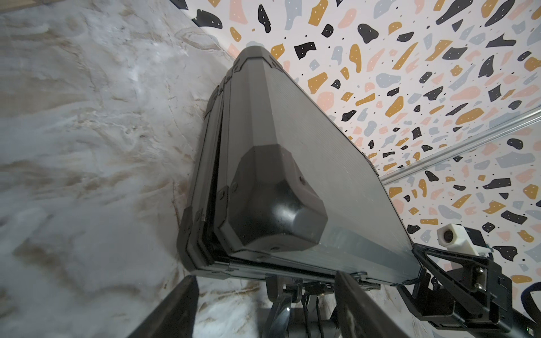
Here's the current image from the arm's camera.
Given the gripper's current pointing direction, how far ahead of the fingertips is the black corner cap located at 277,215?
1.1 centimeters in the pointing direction.
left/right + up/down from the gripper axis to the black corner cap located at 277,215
The gripper should go 0.4 centimeters right and 3.1 centimeters up.
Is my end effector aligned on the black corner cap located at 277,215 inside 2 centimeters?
no
